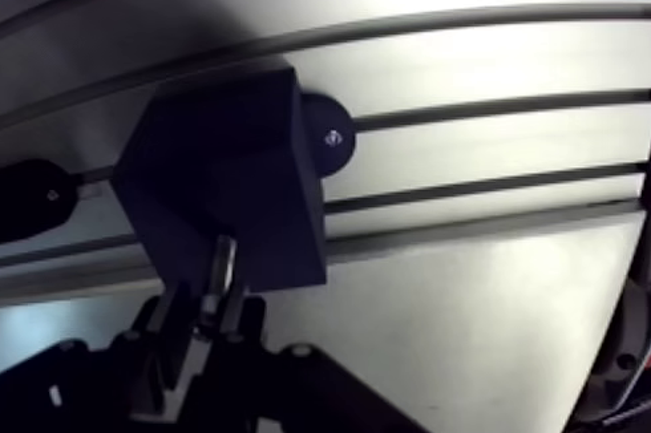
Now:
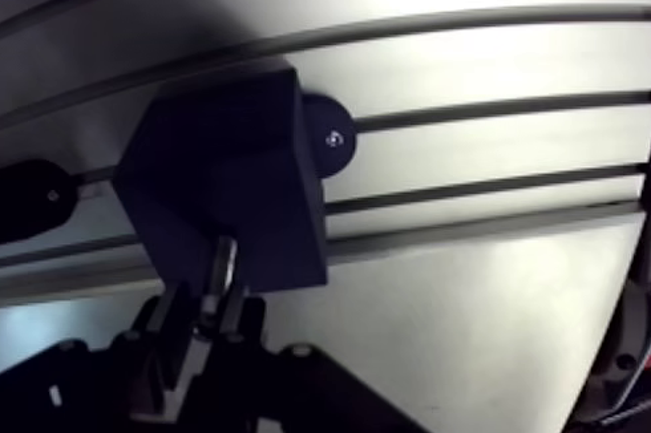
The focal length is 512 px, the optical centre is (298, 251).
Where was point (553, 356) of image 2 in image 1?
[553, 356]
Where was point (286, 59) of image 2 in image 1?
[284, 58]
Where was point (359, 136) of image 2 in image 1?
[358, 135]
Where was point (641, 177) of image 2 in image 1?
[641, 176]
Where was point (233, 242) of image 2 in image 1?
[232, 241]
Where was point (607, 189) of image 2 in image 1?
[607, 188]
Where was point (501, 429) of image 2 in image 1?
[502, 429]
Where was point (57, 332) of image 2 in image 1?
[57, 332]
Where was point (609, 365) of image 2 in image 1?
[609, 365]
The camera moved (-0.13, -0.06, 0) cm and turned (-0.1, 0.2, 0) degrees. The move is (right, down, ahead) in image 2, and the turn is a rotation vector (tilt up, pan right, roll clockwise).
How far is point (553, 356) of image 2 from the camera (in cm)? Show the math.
In image 1: (553, 356)
Lens distortion: too large to triangulate
Depth by eye ~ 36.9 cm
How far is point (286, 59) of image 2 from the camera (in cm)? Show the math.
In image 1: (284, 58)
Lens distortion: too large to triangulate
Depth by eye ~ 22.5 cm
